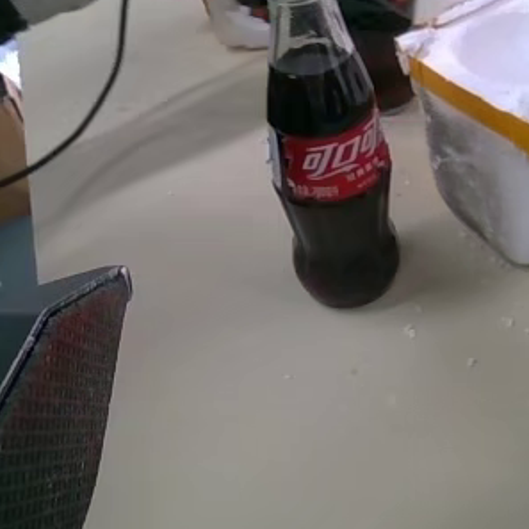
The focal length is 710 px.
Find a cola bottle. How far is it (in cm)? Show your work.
Location: (330, 162)
Opposite edges: (269, 132), (376, 114)
Apparent span = √((376 - 269)² + (132 - 114)²) = 109 px
True span ≈ 4.7 cm
Depth = focal length × true span / apparent span = 710 × 4.7 / 109 = 30.6 cm
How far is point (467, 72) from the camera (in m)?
0.320
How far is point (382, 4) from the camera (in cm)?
41.5
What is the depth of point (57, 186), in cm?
48.4
